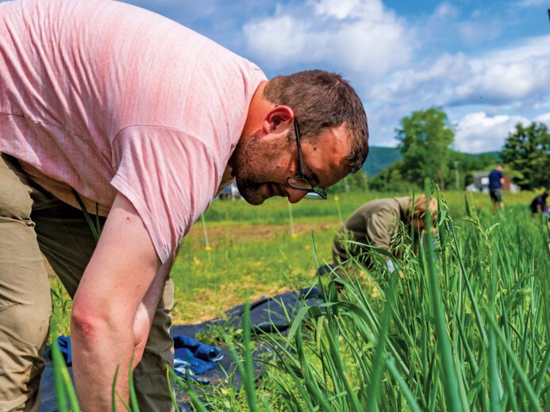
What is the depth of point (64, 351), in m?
2.934
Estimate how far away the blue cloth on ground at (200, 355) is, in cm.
311.7
